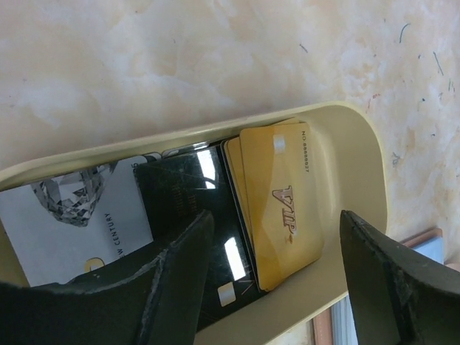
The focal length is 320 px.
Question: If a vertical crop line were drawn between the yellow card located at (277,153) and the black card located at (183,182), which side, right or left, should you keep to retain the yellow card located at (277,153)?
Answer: right

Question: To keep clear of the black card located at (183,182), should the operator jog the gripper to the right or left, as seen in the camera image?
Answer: right

